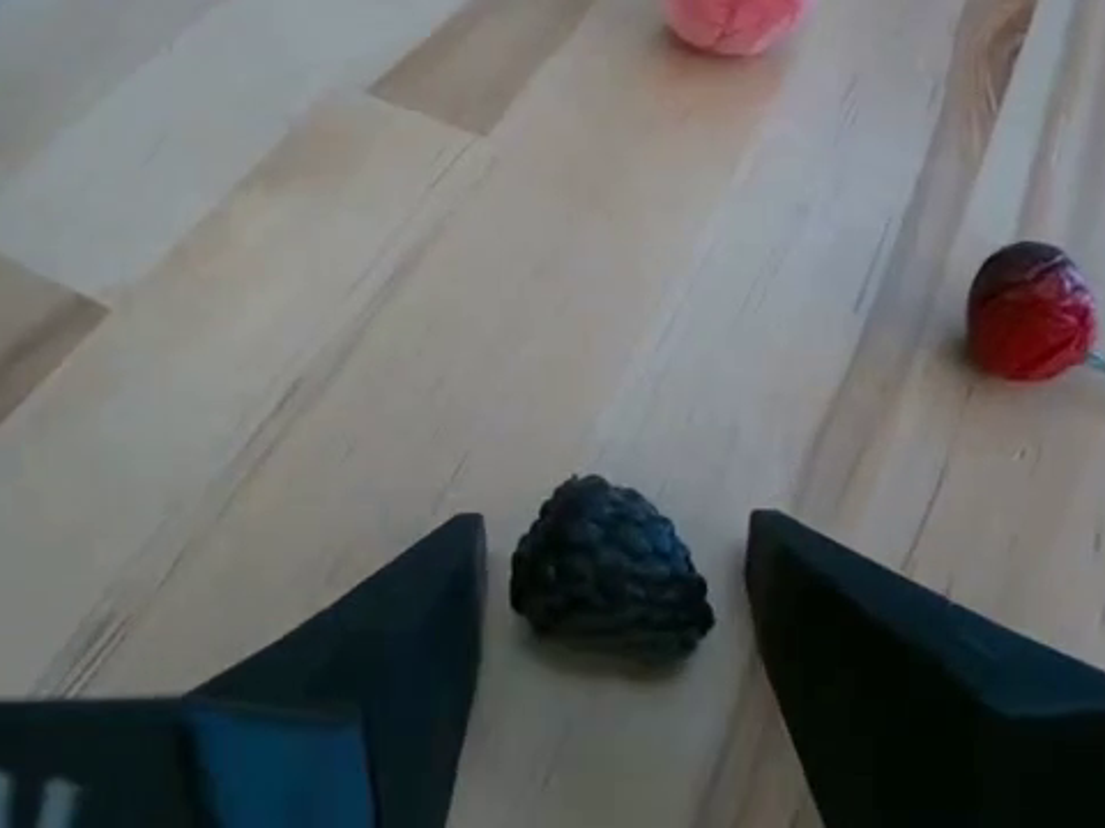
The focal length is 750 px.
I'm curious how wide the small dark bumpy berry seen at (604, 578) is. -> To fit around the small dark bumpy berry seen at (604, 578), the fingers should spread 25 mm.
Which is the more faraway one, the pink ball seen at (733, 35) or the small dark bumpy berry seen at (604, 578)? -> Of the pink ball seen at (733, 35) and the small dark bumpy berry seen at (604, 578), the more distant from the viewpoint is the pink ball.
